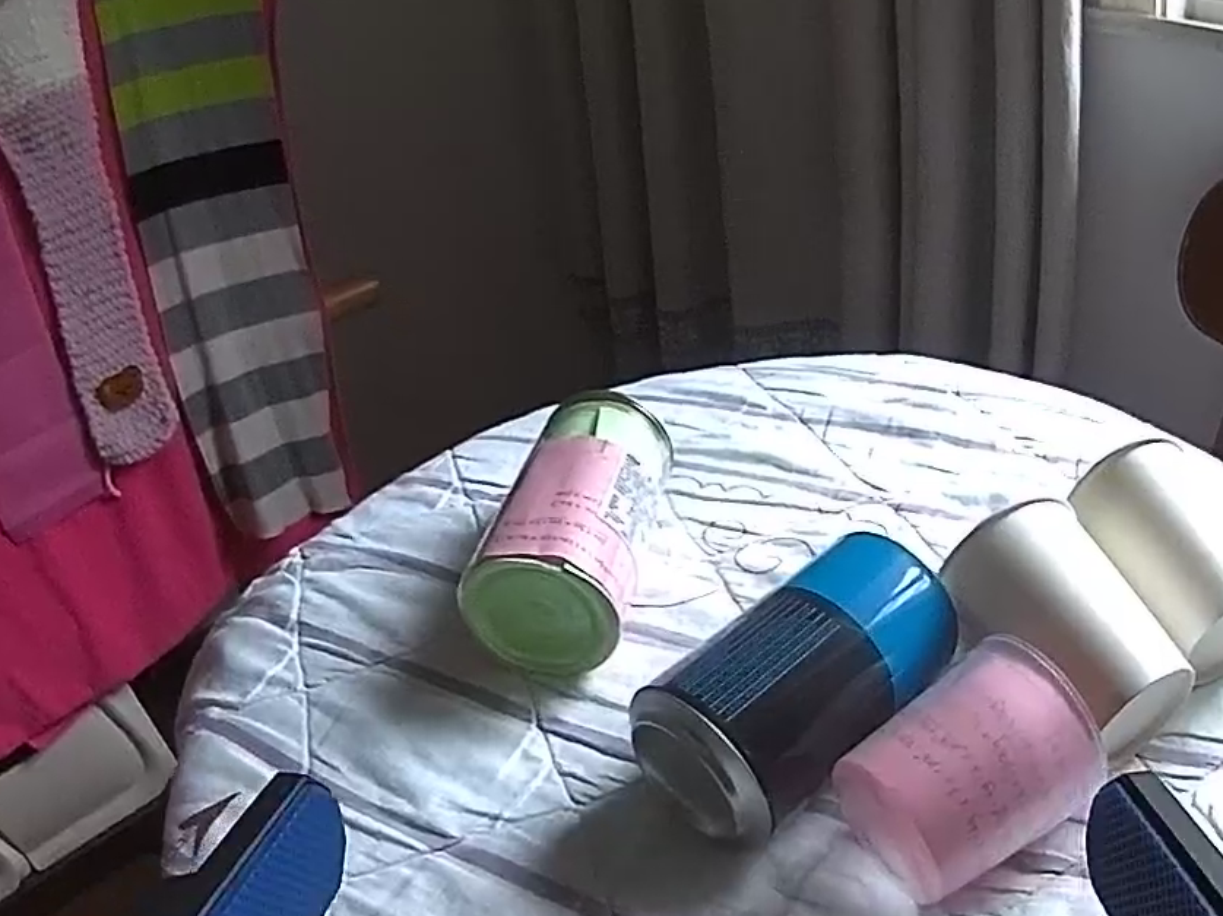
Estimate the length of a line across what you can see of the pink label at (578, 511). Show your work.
True size ≈ 5.6 cm
Edges: (513, 487), (640, 534)
Apparent size = √((640 − 513)² + (534 − 487)²) = 135 px
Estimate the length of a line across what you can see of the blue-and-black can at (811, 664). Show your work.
True size ≈ 11.7 cm
Edges: (669, 793), (924, 563)
Apparent size = √((924 − 669)² + (793 − 563)²) = 343 px
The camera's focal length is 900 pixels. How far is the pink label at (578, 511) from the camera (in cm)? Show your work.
Depth = focal length × true size ÷ apparent size = 900 × 5.6 ÷ 135 = 37.3 cm
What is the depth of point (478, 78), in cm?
132.5
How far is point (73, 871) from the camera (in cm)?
96.7
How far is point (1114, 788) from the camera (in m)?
0.100
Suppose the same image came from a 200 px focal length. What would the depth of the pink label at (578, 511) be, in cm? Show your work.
Depth = focal length × true size ÷ apparent size = 200 × 5.6 ÷ 135 = 8.3 cm
